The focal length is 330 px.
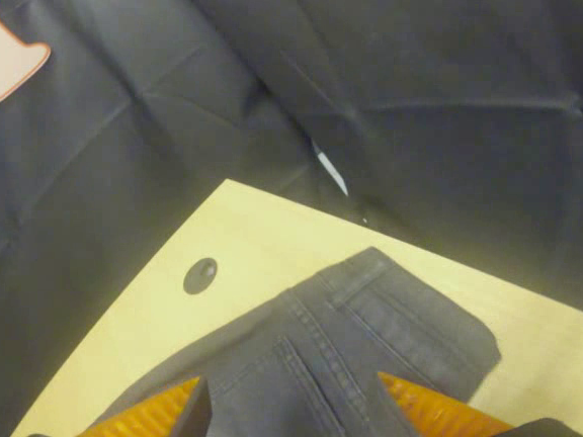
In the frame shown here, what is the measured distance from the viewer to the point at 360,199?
2.397 feet

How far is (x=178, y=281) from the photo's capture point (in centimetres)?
39.0

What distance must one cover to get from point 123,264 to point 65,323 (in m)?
0.185

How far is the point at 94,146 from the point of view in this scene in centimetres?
48.0

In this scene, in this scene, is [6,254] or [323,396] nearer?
[323,396]

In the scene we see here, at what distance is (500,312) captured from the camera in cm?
18.1

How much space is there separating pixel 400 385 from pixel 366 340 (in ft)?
0.331

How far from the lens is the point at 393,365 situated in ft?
0.618

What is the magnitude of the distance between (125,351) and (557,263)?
688 millimetres

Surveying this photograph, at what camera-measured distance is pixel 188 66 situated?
523 mm

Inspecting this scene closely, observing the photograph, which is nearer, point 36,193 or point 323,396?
point 323,396

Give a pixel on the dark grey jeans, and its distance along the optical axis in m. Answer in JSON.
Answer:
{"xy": [322, 375], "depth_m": 0.206}

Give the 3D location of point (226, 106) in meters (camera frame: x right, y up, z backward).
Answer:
(-0.124, 0.249, -0.590)

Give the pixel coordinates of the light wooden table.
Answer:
[573, 375]

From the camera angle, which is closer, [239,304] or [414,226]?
[239,304]

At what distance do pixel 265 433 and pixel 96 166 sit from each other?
1.728 feet

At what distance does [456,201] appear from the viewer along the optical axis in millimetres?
507

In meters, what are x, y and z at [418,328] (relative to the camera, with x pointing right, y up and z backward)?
(0.090, -0.085, -0.203)

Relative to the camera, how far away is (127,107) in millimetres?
502
